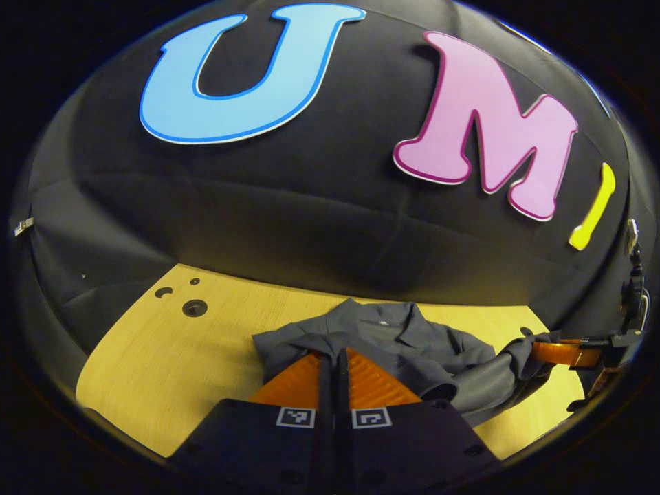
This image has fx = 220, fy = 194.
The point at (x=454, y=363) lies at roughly 31.5 centimetres from the camera.
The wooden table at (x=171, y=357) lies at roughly 23.9 centimetres from the camera.
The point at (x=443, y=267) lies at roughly 38.2 centimetres from the camera.
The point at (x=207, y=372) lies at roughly 24.1 centimetres from the camera.
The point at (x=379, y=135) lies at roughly 24.1 centimetres from the camera.
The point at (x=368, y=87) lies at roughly 20.1 centimetres from the camera.
